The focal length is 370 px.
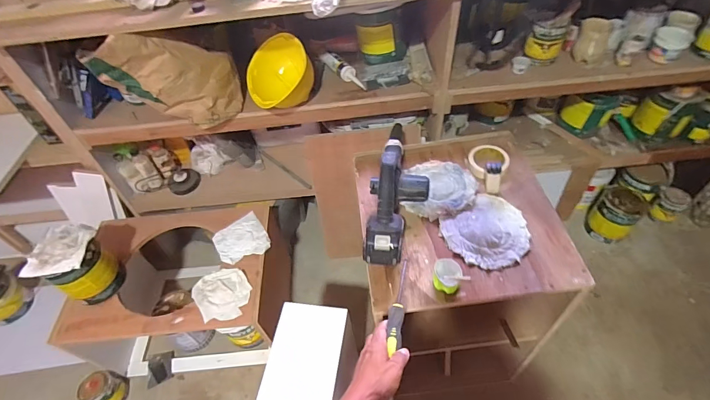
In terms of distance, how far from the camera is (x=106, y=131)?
3.925 feet

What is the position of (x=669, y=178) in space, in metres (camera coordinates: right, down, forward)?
(1.371, -0.093, 1.607)

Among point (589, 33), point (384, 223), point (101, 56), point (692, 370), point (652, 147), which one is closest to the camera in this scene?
point (384, 223)

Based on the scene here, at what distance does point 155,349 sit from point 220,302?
1.789 ft

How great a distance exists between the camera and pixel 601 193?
1.604 meters

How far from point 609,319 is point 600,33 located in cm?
103.4

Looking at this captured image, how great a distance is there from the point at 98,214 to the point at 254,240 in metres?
0.718

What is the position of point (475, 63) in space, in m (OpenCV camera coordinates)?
(0.412, -0.466, 1.258)

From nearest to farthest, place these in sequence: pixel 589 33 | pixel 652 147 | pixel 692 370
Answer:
pixel 589 33 < pixel 692 370 < pixel 652 147

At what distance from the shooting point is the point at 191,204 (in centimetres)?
155.9

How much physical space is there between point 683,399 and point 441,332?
3.003 ft

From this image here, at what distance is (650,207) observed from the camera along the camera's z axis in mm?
1693

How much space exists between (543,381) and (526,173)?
0.800m

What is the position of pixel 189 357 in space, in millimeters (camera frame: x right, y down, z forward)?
(-648, 616, 1446)

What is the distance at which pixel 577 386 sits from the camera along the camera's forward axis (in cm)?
127.1

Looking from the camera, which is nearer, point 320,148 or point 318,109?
point 318,109

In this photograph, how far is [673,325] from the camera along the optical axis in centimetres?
140.2

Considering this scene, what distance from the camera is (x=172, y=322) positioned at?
1.120m

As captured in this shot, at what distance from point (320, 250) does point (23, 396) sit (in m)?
1.179

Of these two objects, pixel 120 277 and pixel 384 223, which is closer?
pixel 384 223

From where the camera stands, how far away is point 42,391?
135.7 cm

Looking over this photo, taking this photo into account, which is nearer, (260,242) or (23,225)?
(260,242)

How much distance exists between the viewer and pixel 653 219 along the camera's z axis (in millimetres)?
1690
